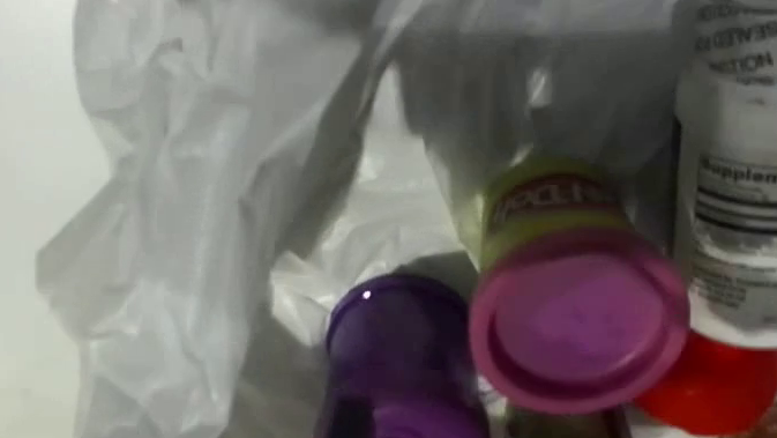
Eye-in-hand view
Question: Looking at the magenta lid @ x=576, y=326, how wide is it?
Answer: 5.0 cm, roughly.

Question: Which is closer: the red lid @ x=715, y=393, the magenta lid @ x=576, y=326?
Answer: I'd say the magenta lid.

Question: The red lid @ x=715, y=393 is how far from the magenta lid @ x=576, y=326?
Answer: It comes to 5.7 cm.

